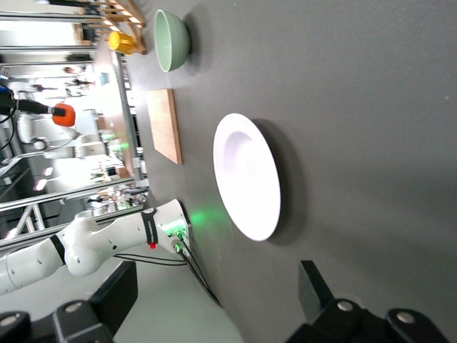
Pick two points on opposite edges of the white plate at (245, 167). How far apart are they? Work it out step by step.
True span ≈ 21.3 cm
Opposite edges: (231, 114), (262, 240)
Apparent span = sqrt((262 - 231)^2 + (240 - 114)^2) = 130 px
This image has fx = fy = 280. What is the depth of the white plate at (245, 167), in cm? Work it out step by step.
Distance from the camera = focal length * true span / apparent span = 280 * 21.3 / 130 = 45.9 cm
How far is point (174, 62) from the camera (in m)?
0.630
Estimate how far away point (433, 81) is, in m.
0.218
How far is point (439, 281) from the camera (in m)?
0.246
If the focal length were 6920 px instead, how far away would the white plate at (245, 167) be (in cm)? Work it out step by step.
Distance from the camera = focal length * true span / apparent span = 6920 * 21.3 / 130 = 1133.8 cm
